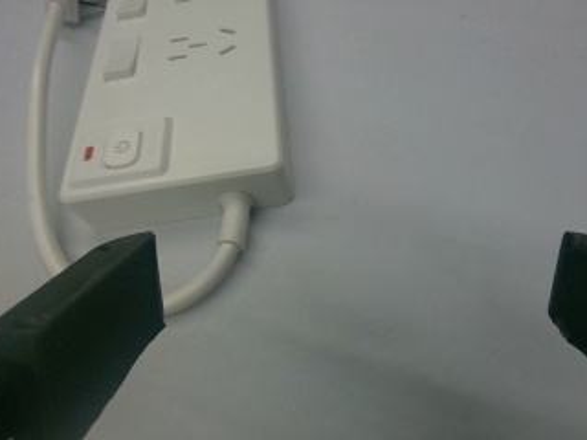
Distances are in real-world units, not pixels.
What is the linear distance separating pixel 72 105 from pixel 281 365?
7.06 inches

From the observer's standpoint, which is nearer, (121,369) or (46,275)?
(121,369)

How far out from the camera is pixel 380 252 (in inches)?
5.94

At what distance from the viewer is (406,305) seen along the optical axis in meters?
0.14

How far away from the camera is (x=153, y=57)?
18.8 centimetres

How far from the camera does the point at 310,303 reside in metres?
0.14

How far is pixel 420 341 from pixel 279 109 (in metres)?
0.11

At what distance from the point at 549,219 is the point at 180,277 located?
5.71 inches

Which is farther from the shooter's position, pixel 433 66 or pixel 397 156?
pixel 433 66

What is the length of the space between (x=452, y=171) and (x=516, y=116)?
1.74 inches

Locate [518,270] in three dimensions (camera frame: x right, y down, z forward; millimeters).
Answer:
(82, 18, 140)

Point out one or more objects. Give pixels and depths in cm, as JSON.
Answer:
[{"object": "power button", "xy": [121, 147], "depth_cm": 15.8}]

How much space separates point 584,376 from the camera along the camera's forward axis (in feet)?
0.39

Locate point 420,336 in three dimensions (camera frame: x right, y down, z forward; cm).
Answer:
(4.4, 4.0, 13.4)

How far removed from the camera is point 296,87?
20.2cm

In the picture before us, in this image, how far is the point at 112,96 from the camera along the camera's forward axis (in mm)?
178

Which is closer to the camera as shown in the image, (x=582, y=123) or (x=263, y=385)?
(x=263, y=385)

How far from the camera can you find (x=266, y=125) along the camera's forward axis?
0.16 metres
